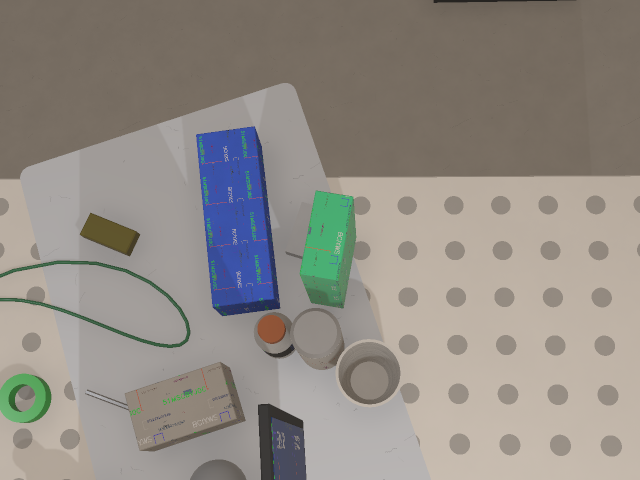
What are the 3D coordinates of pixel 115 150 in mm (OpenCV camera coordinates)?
(-259, -114, 1106)

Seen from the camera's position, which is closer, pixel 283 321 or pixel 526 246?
pixel 283 321

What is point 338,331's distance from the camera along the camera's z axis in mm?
902

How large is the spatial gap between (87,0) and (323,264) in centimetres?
155.7

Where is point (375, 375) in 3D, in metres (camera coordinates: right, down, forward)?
(0.065, 0.158, 1.017)

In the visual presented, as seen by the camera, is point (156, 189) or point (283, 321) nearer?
point (283, 321)

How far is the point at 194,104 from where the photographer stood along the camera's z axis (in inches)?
82.48

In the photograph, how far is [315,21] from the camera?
6.985ft

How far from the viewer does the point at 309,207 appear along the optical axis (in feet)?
3.464

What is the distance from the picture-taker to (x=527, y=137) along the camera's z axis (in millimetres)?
2028

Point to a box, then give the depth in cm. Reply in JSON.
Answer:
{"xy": [237, 222], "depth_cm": 100.3}

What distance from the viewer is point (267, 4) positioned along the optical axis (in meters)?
2.147

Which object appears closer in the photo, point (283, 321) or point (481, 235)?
point (283, 321)

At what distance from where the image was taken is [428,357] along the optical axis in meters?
1.022

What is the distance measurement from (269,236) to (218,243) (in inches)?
2.54

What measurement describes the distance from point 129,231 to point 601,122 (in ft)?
4.385

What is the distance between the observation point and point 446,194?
1.068 metres

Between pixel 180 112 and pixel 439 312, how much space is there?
1.225m
